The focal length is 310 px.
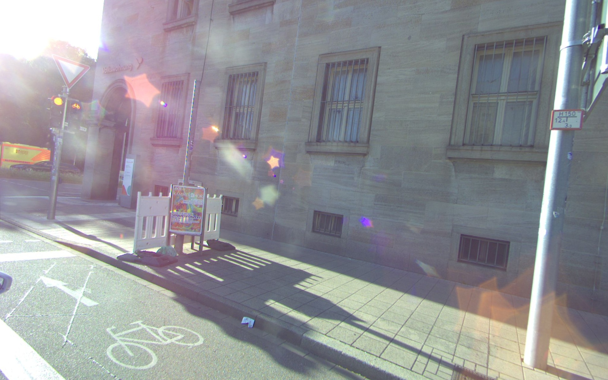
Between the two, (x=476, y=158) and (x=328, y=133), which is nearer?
(x=476, y=158)

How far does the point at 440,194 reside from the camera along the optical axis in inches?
250

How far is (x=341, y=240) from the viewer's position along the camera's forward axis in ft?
24.3

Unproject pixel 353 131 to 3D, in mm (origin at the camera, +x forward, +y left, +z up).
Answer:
(7666, -1173, 1581)

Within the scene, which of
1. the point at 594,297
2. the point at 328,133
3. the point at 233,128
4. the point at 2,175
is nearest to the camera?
the point at 594,297

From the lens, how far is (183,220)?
19.2 ft

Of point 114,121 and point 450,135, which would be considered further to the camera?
point 114,121

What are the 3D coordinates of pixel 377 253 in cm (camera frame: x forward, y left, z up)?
(693, -159, -117)

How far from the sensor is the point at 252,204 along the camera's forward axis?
8903 millimetres

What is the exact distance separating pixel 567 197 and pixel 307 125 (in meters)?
5.88

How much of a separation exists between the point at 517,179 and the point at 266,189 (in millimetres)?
5793

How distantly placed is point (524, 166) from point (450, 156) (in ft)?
4.10

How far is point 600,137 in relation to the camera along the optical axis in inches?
202

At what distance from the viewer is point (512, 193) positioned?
574 cm

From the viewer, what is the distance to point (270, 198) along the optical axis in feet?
28.2

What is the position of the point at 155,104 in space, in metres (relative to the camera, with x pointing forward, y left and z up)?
(11.59, 5.57, 3.35)

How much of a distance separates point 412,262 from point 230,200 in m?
5.56

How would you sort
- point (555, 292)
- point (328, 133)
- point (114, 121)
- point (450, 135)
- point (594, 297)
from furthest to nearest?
point (114, 121) > point (328, 133) > point (450, 135) > point (594, 297) > point (555, 292)

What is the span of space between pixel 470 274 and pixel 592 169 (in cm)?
260

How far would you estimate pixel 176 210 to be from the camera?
5.85 meters

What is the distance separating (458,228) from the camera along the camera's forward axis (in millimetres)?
6150

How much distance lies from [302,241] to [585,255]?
17.9 feet

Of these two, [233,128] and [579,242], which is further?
[233,128]
